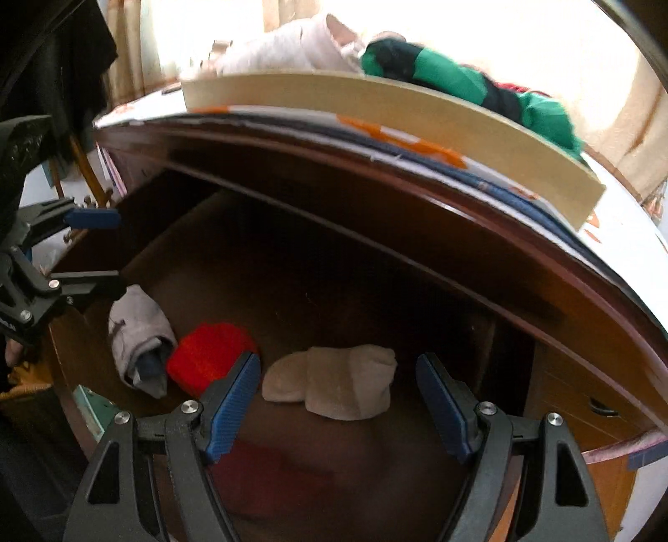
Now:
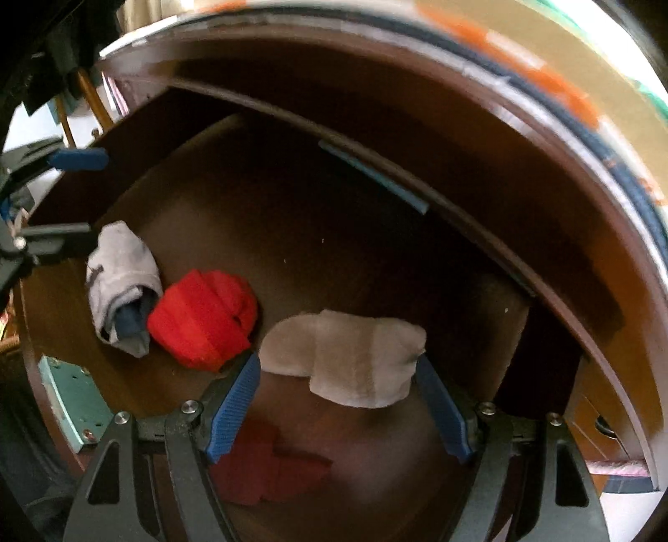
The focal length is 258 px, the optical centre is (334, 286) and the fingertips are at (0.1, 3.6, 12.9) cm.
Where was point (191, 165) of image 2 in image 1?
[190, 238]
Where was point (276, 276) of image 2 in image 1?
[271, 325]
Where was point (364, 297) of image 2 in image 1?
[343, 333]
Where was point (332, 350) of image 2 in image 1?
[320, 374]
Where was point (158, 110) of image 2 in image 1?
[157, 188]
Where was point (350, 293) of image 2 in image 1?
[331, 332]
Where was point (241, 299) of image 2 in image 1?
[244, 343]
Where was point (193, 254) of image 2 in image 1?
[199, 312]
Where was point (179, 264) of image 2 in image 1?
[187, 321]
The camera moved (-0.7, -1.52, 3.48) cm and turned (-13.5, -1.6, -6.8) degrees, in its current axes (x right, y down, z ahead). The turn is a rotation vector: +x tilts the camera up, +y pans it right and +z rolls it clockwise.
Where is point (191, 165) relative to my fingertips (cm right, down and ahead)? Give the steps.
Match in image 1: (190, 238)
Lens distortion: too large to triangulate
Depth by eye ~ 18.8 cm
Right of the camera ~ -12.9 cm
Down from the camera ~ -10.9 cm
Offset = (right, down, depth) - fingertips = (-12.9, -10.9, 18.8) - (0.1, 3.6, 12.9) = (-13.0, -14.5, 5.9) cm
Between the fingers? no
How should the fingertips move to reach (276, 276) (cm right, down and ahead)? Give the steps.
Match in image 1: (271, 325)
Lens distortion: small
Without the rotation = (271, 325) rotated by (13.5, 1.6, 6.8) degrees = (278, 257)
Shift in y = 257 - 276 = -19 px
Pixels from centre = 257 - 286 = -29 px
Depth = (focal length * move down - pixels from centre * move ahead) / shift = (258 * (-1.52) - (-29) * 3.48) / (-19) = (-392.16 - (-100.92)) / (-19) = -291.24 / (-19) = 15.3 cm
Right of the camera = (x - centre x) * depth / focal length = (276 - 334) * 15.3 / 258 = -3.4 cm
Down from the camera = (y - centre y) * depth / focal length = (276 - 286) * 15.3 / 258 = -0.6 cm
Offset = (right, down, depth) - fingertips = (-3.4, -0.6, 15.3) - (0.1, 3.6, 12.9) = (-3.5, -4.2, 2.4) cm
Between the fingers? no
